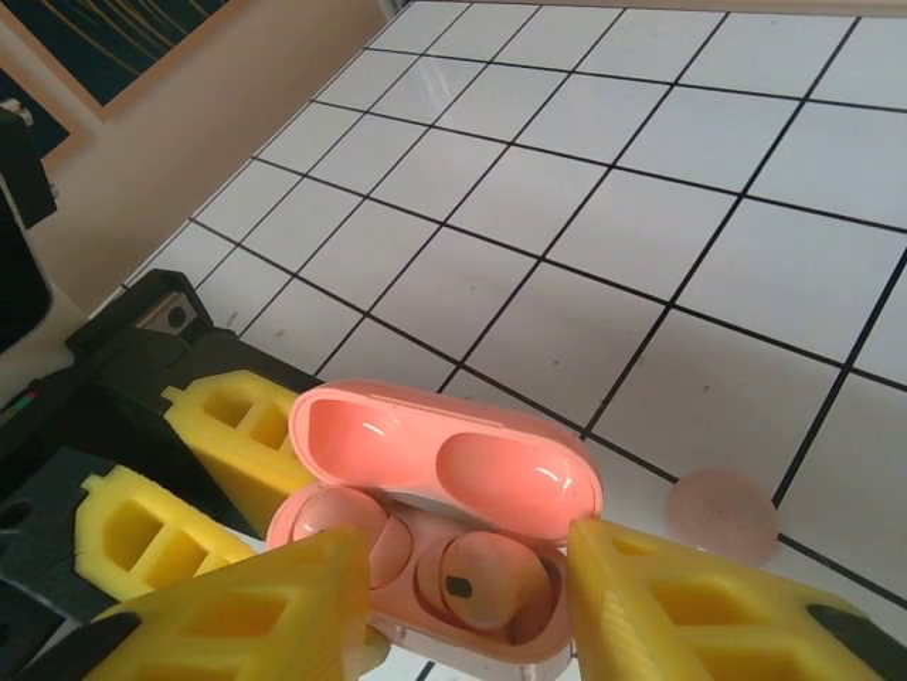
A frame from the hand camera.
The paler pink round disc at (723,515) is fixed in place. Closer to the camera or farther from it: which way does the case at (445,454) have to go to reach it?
Farther

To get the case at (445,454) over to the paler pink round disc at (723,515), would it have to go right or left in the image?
Right

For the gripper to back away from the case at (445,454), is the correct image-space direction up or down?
Down

